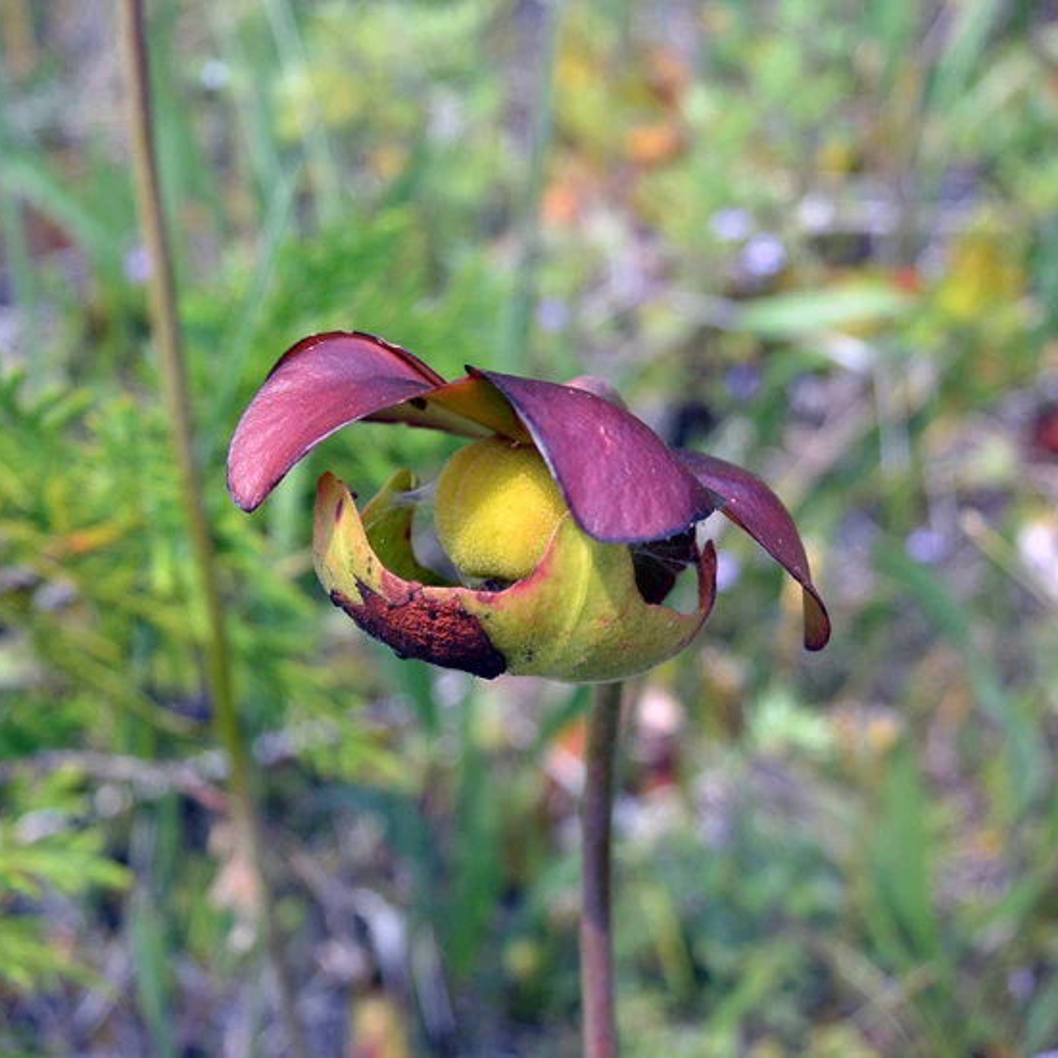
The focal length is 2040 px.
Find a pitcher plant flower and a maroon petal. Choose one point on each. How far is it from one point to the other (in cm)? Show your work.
Pitcher plant flower: at (509, 517), depth ≈ 21.1 cm
Maroon petal: at (605, 463), depth ≈ 19.2 cm
Gap in the image plane ≈ 1.0 cm
Depth gap = 21.1 - 19.2 = 1.9 cm
Straight-line distance = √(gap in the image plane² + depth gap²) = √(1.0² + 1.9²) = 2.1 cm
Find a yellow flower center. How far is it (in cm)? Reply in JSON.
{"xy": [496, 509], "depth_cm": 21.1}
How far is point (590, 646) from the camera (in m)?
0.20
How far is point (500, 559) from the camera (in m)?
0.21
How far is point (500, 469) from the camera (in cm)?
21.4
